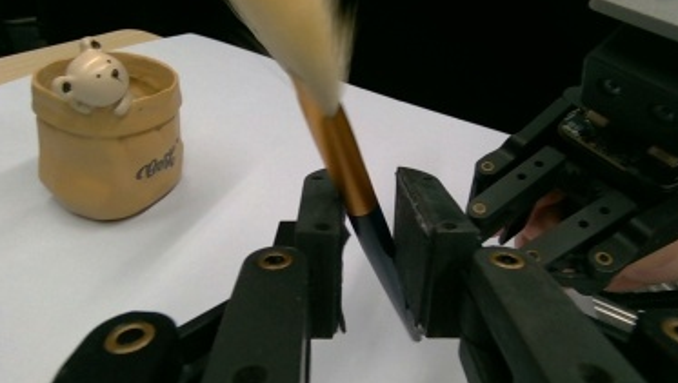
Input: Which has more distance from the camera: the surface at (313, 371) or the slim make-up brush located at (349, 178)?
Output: Ranking the slim make-up brush located at (349, 178) and the surface at (313, 371) by depth, the farther comes out as the surface at (313, 371).
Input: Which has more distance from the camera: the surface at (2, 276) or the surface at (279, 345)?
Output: Ranking the surface at (279, 345) and the surface at (2, 276) by depth, the farther comes out as the surface at (2, 276).
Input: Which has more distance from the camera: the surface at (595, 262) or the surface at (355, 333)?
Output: Ranking the surface at (355, 333) and the surface at (595, 262) by depth, the farther comes out as the surface at (355, 333).
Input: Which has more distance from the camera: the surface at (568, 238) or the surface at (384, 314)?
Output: Ranking the surface at (384, 314) and the surface at (568, 238) by depth, the farther comes out as the surface at (384, 314).
